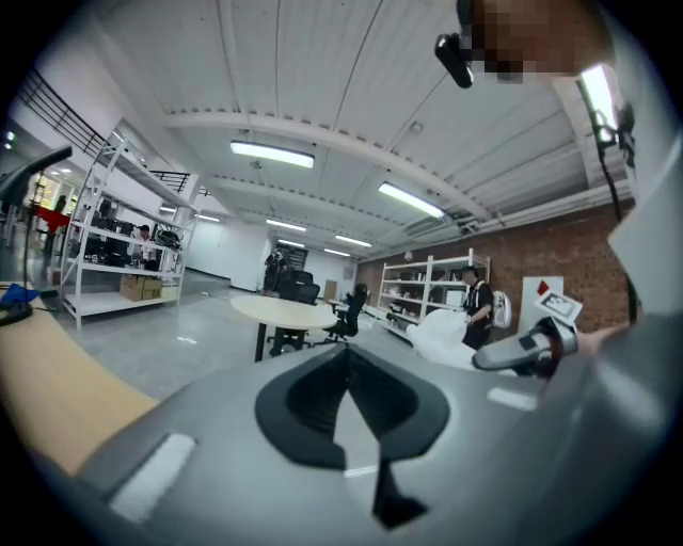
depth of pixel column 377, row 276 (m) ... 5.4
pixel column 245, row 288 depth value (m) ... 4.8
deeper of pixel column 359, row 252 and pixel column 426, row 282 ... pixel column 359, row 252
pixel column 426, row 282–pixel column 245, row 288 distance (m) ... 5.2
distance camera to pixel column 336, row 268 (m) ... 5.6
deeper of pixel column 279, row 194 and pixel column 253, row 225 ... pixel column 253, row 225
